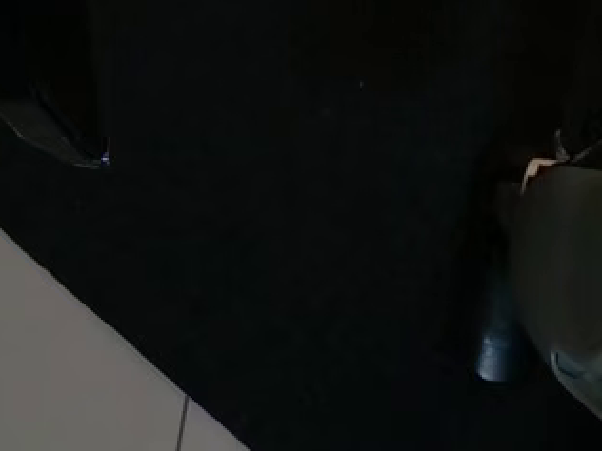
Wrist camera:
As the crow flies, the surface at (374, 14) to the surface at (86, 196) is twenty-six centimetres.
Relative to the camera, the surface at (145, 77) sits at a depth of fifty-eight centimetres.
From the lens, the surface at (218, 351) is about fifty-four centimetres away.
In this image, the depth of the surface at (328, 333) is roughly fifty-four centimetres.
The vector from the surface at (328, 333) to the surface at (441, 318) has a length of eight centimetres.
